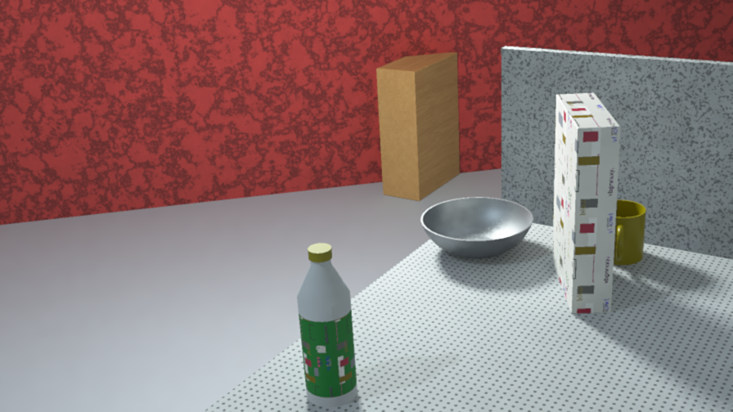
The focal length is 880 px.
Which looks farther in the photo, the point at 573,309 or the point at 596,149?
the point at 573,309

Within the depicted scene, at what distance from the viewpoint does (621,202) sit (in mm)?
1525

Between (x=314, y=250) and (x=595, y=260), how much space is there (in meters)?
0.456

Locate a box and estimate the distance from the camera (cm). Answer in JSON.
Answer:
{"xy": [585, 201], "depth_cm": 127.5}

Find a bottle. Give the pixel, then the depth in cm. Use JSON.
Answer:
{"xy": [326, 332], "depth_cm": 111.5}

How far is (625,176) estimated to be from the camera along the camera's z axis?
173.4 cm

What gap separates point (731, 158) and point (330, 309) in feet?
2.946

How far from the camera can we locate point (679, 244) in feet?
5.647

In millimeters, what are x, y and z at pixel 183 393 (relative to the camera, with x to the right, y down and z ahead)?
(-564, 580, 2725)

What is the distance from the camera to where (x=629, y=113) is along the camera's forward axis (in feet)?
5.528

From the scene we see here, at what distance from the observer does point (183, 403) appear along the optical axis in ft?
8.780

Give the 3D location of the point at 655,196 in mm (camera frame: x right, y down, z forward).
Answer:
(561, -18, 1714)

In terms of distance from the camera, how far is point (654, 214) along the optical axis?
1.729m

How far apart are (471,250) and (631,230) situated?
0.266 m

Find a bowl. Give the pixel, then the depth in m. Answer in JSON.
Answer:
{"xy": [477, 226], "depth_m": 1.637}

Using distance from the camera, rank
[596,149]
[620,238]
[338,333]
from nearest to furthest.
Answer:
1. [338,333]
2. [596,149]
3. [620,238]

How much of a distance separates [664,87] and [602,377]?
2.215ft

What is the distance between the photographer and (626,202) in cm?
152.2

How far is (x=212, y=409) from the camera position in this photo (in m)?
1.169

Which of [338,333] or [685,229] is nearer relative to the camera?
[338,333]
